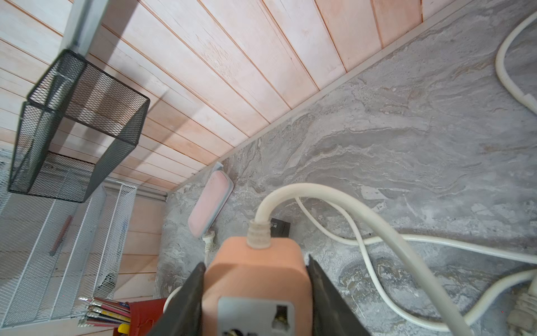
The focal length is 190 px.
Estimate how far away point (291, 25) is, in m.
0.334
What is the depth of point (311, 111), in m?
0.417
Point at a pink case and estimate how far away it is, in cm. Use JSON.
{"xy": [219, 187], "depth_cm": 49.0}
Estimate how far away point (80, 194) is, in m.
0.497
